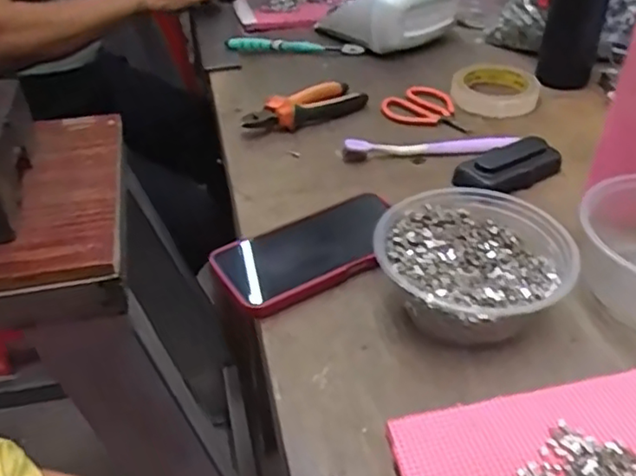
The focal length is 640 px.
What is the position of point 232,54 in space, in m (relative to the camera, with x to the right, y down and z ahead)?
(-0.116, -0.249, 0.867)

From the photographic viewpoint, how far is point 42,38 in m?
0.976

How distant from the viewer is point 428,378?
17.23 inches

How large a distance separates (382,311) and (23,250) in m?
0.357

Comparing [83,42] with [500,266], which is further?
[83,42]

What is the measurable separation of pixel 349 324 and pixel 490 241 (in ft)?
0.416

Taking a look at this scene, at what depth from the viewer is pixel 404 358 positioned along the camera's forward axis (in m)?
0.454

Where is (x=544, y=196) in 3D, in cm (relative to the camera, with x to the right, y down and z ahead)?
(21.2, -3.8, 59.5)

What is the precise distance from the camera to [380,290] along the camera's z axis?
0.505 metres

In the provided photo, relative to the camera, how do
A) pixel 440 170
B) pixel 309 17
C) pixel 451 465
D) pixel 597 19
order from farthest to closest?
pixel 309 17
pixel 597 19
pixel 440 170
pixel 451 465

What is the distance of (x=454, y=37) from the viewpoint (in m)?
0.893

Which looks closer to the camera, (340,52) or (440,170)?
(440,170)

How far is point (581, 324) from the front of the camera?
47.4 centimetres

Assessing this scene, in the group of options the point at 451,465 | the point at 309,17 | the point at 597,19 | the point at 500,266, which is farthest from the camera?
the point at 309,17

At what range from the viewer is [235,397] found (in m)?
1.113

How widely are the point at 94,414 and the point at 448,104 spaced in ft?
1.781

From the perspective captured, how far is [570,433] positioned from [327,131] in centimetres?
43.3

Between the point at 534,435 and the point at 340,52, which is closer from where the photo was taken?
the point at 534,435

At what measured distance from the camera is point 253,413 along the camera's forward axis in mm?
1075

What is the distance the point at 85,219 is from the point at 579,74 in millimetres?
606

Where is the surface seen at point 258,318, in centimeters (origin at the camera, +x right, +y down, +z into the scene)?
(-4.5, 6.1, 47.8)

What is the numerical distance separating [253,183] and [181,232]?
675 millimetres

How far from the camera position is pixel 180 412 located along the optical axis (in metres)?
0.765
